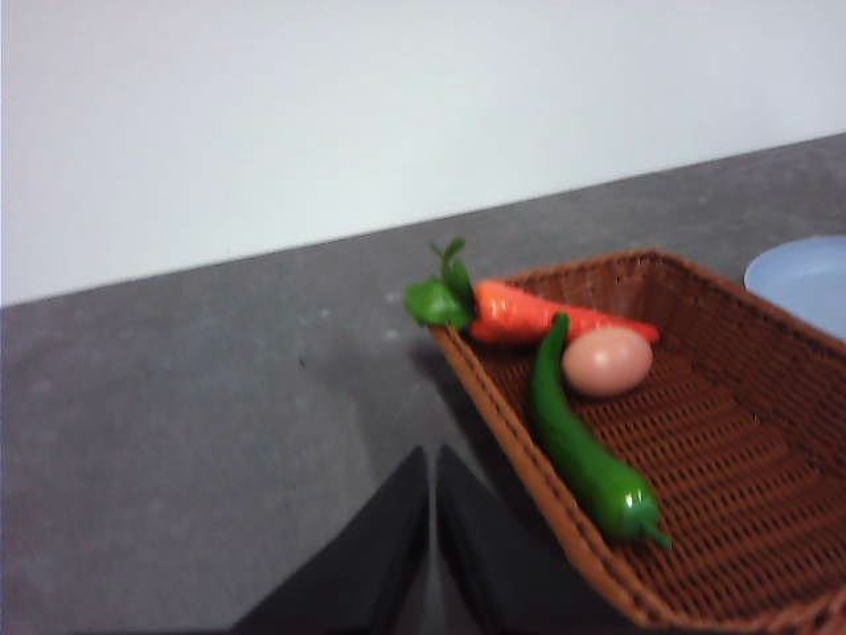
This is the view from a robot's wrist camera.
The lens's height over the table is 26 centimeters.
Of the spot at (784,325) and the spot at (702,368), the spot at (702,368) is lower.
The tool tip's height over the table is 17 centimeters.
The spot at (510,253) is 0 centimeters above the table.
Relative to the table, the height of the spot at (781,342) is 6 centimeters.
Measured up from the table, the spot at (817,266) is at 2 centimeters.
